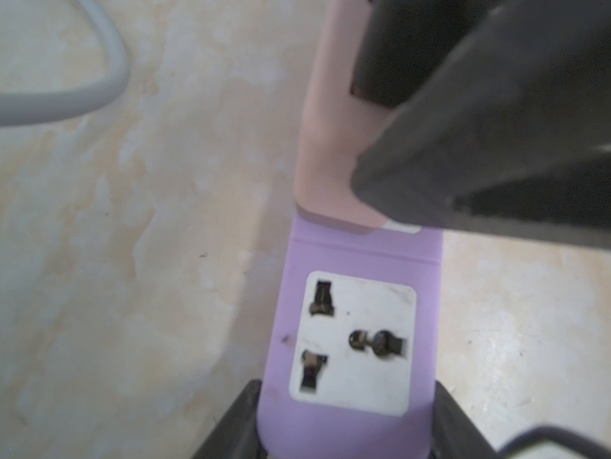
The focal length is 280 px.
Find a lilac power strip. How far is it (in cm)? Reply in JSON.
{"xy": [332, 424], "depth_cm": 6.9}
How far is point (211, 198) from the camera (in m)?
0.113
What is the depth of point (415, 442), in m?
0.070
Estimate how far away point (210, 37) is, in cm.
13.3
